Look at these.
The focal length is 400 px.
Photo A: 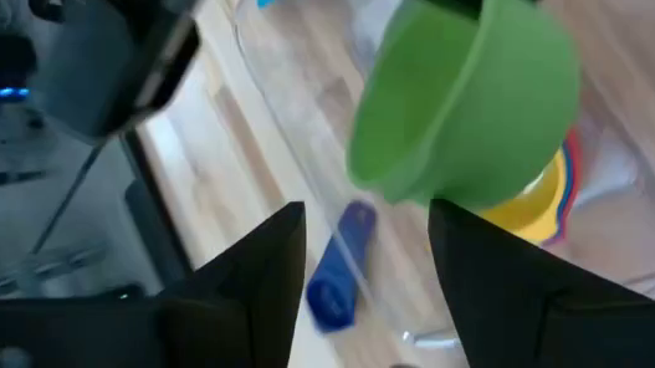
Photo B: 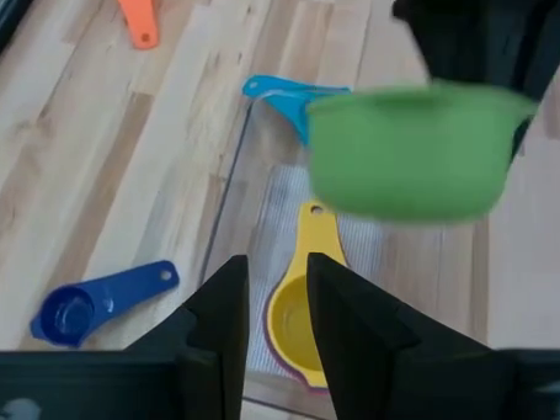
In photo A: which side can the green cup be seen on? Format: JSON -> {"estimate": "right"}
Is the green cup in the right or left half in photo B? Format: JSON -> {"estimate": "right"}
